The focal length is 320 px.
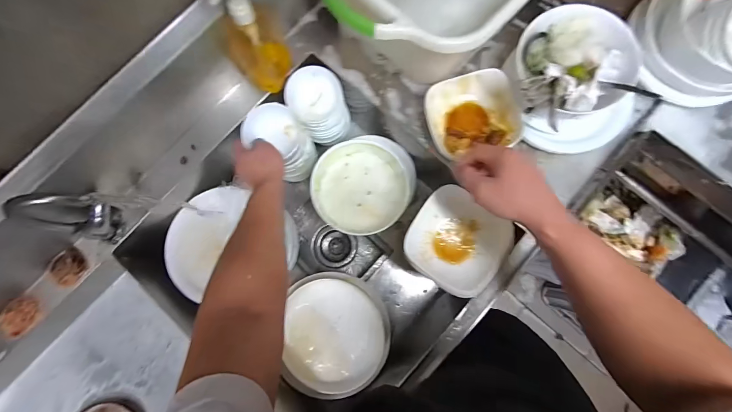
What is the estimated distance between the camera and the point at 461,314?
55.4cm

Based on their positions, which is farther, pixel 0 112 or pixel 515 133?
pixel 515 133

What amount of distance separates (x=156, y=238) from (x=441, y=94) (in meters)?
0.619

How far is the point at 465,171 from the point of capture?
0.426 m

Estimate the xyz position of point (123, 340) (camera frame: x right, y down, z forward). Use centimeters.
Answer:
(-49.8, 27.6, 65.4)

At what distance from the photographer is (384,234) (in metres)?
0.767

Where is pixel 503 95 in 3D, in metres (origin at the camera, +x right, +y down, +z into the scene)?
(0.246, -0.198, 0.571)

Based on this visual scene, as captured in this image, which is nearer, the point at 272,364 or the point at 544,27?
the point at 272,364

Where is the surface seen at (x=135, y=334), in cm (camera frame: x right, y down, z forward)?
(-47.5, 26.5, 65.7)

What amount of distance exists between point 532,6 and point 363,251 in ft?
2.189

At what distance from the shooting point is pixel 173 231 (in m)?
0.648

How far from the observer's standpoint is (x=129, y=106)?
0.499 m

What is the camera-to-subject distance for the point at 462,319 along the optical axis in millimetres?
549

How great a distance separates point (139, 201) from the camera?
24.65 inches

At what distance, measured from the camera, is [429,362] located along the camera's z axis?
0.535 meters

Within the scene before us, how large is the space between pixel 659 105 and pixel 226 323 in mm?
792

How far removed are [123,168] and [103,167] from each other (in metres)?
0.031

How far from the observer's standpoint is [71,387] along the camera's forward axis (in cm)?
64.7

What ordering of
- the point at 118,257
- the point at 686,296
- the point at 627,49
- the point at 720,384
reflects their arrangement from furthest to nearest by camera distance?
the point at 686,296, the point at 118,257, the point at 627,49, the point at 720,384

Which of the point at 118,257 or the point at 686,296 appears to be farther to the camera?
the point at 686,296

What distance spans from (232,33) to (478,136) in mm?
448

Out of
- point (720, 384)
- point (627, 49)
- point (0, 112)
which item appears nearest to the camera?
point (720, 384)

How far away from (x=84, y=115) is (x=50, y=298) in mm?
356
